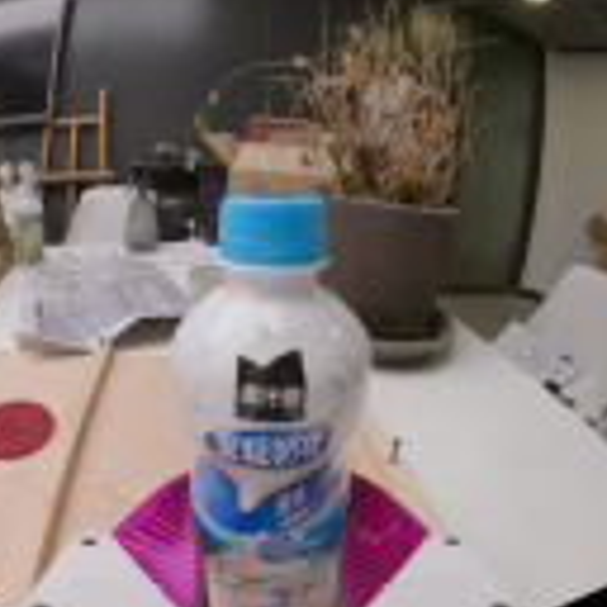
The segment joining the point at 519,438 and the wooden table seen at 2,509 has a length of 49 centimetres.
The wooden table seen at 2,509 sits 21 centimetres from the camera.
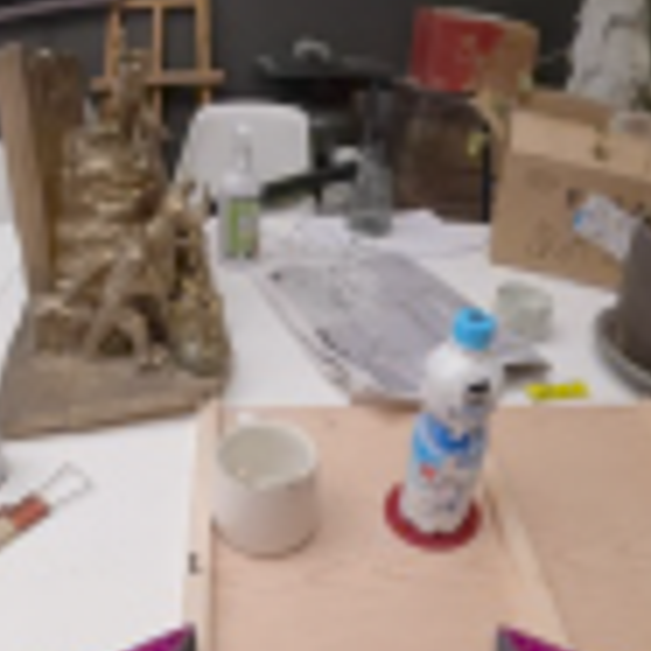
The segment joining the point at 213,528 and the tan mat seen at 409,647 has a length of 20 centimetres.
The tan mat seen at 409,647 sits 41 centimetres from the camera.
